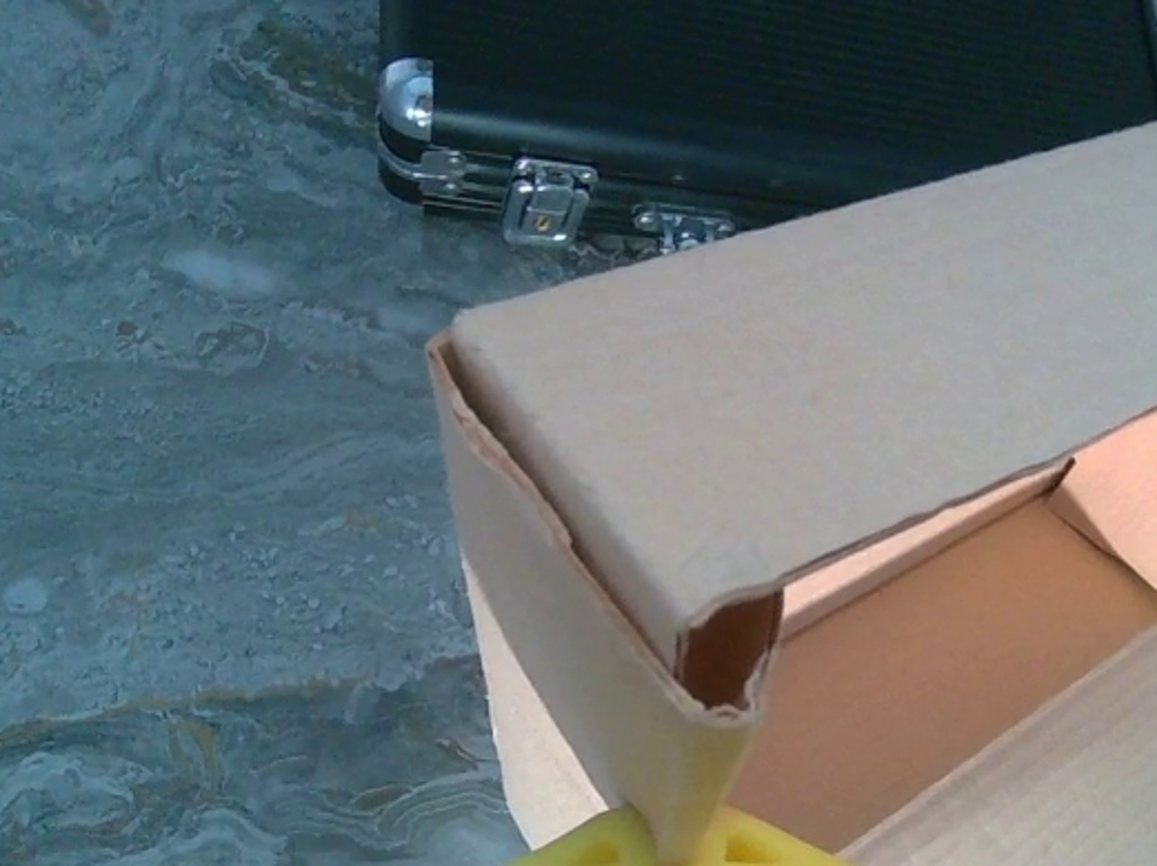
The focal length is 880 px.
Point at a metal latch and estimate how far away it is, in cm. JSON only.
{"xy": [547, 198], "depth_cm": 27.4}
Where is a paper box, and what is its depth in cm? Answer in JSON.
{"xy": [853, 498], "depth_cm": 6.9}
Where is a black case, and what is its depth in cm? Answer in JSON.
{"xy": [676, 123], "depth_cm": 26.8}
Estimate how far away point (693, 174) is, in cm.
27.8
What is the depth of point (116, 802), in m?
0.241
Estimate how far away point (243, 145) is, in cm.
29.1
